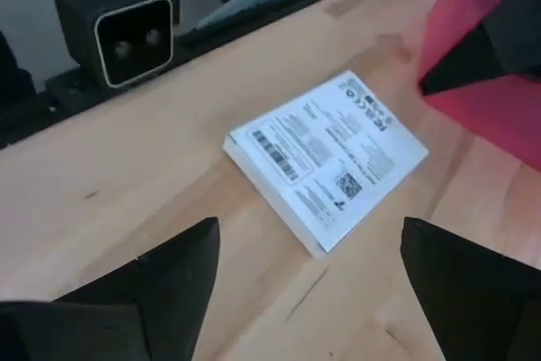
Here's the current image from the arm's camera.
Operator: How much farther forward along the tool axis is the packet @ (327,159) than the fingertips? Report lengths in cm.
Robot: 9.0 centimetres
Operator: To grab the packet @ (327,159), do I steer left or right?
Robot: right
